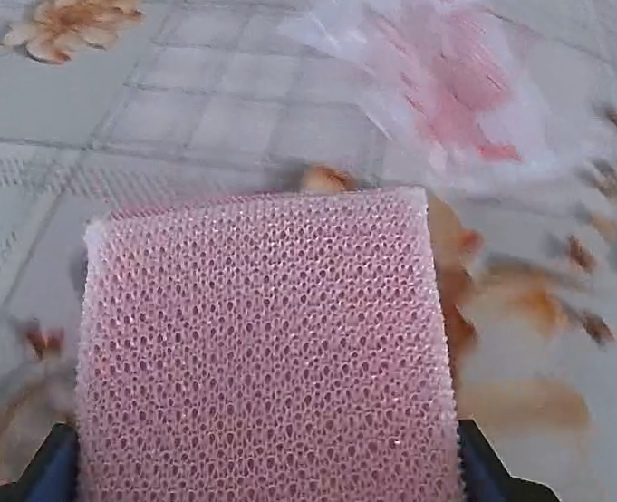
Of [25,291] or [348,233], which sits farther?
[25,291]

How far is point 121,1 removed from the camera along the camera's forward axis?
23.3 centimetres

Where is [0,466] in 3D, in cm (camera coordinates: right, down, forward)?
(-7.8, 5.4, 11.9)

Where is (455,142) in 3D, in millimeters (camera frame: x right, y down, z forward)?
(48, -35, 175)

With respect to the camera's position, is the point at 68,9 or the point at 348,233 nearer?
the point at 348,233

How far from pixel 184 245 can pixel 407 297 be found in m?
0.052

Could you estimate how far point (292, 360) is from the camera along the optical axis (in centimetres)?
10.8

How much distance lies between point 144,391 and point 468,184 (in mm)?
112

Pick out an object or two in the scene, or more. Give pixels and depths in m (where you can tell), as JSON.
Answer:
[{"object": "table", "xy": [165, 77], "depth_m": 0.198}, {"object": "crumpled clear plastic bag", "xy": [446, 77]}]

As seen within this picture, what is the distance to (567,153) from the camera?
0.172m

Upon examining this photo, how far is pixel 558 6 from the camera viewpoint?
0.747 feet

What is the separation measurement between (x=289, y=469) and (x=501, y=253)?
88 mm

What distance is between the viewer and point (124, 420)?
103mm

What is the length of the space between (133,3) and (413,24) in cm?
12.8

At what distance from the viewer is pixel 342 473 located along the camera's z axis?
9.6 cm

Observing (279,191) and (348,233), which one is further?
(279,191)

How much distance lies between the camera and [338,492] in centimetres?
9.4

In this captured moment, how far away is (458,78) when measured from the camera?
0.190 meters
